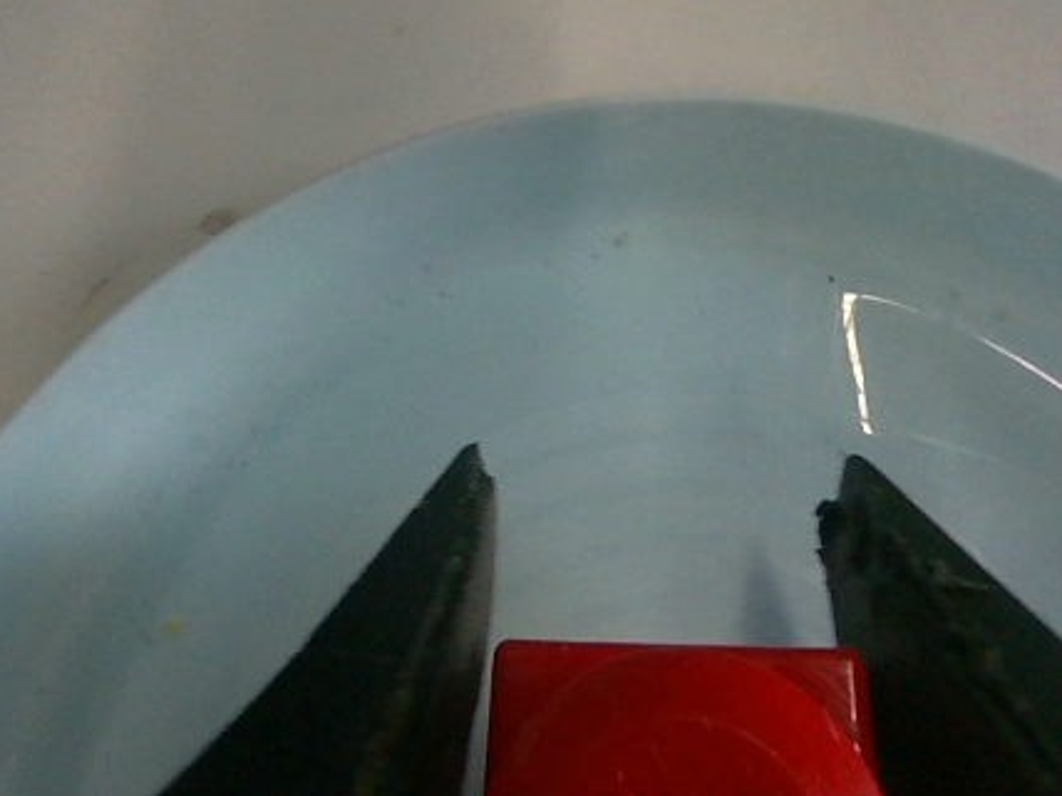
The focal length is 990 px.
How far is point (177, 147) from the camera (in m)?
0.16
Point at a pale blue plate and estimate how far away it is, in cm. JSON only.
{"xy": [673, 303], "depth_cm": 13.6}
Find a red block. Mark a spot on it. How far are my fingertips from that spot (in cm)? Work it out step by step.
Where the fingertips would meet: at (657, 478), depth ~ 10.1 cm
Red block: at (611, 737), depth ~ 6.5 cm
Forward = object depth - fingertip depth = 6.5 - 10.1 = -3.6 cm
Right of the fingertips ~ -0.6 cm
Down from the fingertips ~ 0.9 cm
Distance = sqrt(forward**2 + right**2 + down**2) = sqrt((-3.6)**2 + (-0.6)**2 + 0.9**2) = 3.8 cm
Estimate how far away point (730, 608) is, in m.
0.12
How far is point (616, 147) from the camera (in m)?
0.14
